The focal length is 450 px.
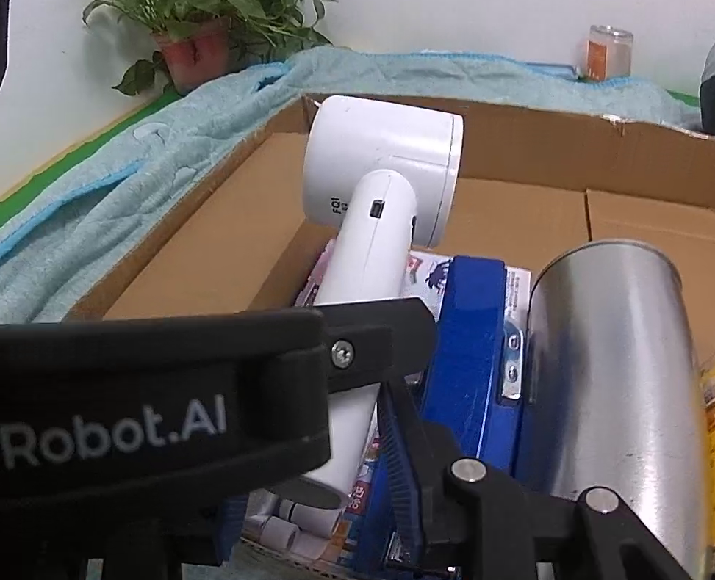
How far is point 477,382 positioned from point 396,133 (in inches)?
3.87

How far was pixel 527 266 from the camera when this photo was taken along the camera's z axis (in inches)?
12.34

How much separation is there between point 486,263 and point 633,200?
258 millimetres

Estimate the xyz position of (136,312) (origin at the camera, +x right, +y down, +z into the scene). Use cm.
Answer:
(-11.7, 1.3, 22.0)

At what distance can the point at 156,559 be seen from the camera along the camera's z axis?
0.054m

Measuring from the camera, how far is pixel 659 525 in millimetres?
101

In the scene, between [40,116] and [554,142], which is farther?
[40,116]

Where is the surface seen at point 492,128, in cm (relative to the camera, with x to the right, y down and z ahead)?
(12.1, -13.9, 36.6)

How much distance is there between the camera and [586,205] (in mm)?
357

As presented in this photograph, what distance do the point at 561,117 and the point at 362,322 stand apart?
0.325m

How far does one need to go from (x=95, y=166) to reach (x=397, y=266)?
1.524ft

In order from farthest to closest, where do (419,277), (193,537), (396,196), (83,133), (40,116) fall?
(83,133)
(40,116)
(419,277)
(396,196)
(193,537)

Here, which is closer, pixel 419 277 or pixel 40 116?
pixel 419 277

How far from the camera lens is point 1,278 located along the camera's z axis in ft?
1.066

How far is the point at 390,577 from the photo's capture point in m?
0.121

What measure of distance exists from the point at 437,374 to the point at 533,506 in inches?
3.37

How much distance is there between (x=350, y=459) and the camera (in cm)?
10.6

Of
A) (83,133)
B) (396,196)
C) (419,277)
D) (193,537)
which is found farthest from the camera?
(83,133)

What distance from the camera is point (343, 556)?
0.135 m

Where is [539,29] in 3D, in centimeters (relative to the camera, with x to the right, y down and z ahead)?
(35.9, -48.5, 70.5)

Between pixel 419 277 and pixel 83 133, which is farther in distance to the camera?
pixel 83 133

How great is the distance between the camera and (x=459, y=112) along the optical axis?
0.366m

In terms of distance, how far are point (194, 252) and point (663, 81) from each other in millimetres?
914
